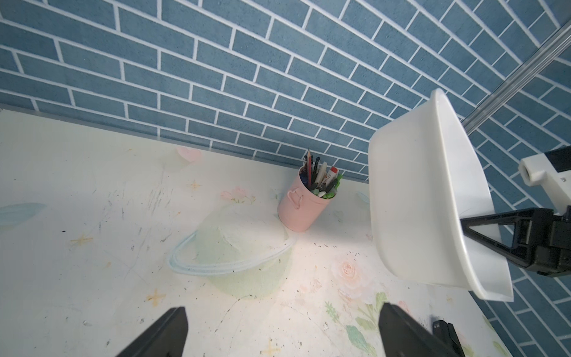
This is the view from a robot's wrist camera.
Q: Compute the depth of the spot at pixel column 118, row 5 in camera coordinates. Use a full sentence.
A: In this image, the depth of the spot at pixel column 118, row 5 is roughly 34.7 cm.
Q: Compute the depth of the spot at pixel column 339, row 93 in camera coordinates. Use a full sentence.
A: In this image, the depth of the spot at pixel column 339, row 93 is roughly 53.9 cm.
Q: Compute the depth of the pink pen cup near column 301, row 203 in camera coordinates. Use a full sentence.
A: In this image, the depth of the pink pen cup near column 301, row 203 is roughly 42.6 cm.
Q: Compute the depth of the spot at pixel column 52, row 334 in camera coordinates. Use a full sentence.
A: In this image, the depth of the spot at pixel column 52, row 334 is roughly 22.4 cm.
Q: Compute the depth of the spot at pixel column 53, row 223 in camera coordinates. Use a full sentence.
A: In this image, the depth of the spot at pixel column 53, row 223 is roughly 29.4 cm.
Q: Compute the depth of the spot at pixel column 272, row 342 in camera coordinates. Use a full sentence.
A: In this image, the depth of the spot at pixel column 272, row 342 is roughly 30.9 cm.
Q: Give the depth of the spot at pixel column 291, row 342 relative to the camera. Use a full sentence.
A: Along the camera's viewing axis, the spot at pixel column 291, row 342 is 31.9 cm out.
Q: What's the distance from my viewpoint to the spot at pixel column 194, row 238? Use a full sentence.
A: The range from the camera to the spot at pixel column 194, row 238 is 36.5 cm.
